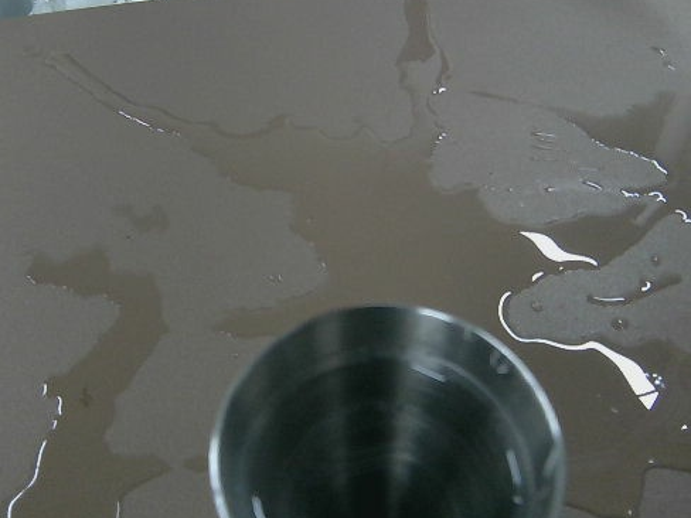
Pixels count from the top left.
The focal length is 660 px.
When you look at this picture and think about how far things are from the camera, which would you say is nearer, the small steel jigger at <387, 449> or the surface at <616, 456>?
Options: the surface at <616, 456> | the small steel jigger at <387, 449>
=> the small steel jigger at <387, 449>
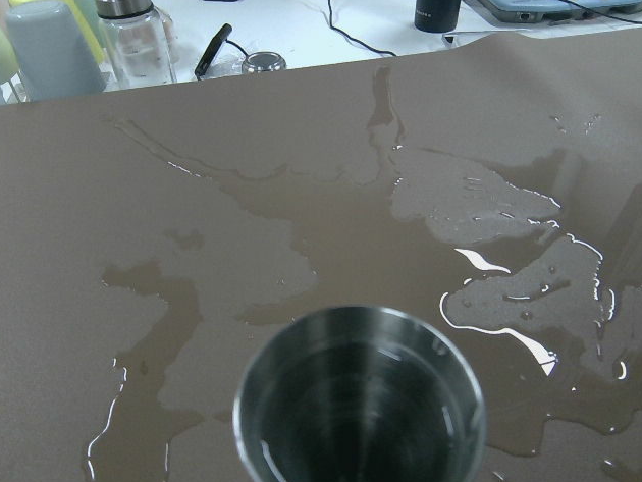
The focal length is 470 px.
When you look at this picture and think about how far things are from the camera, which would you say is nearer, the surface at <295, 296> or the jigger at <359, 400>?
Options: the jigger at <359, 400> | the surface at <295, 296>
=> the jigger at <359, 400>
